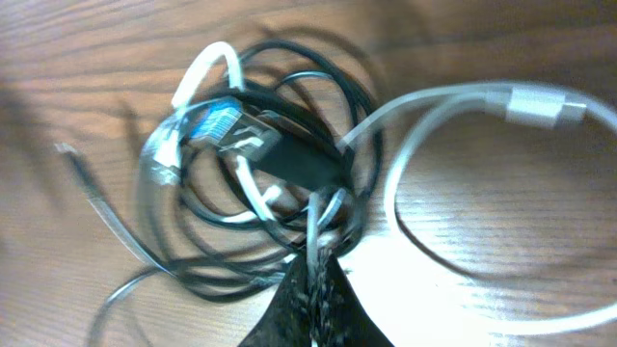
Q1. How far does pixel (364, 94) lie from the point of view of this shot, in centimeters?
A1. 14.8

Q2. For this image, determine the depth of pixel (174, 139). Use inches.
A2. 7.6

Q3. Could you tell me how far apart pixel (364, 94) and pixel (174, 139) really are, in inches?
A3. 4.7

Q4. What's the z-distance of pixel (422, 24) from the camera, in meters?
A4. 0.135

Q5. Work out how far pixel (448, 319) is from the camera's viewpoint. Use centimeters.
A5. 14.4

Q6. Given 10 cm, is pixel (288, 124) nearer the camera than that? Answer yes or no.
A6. no

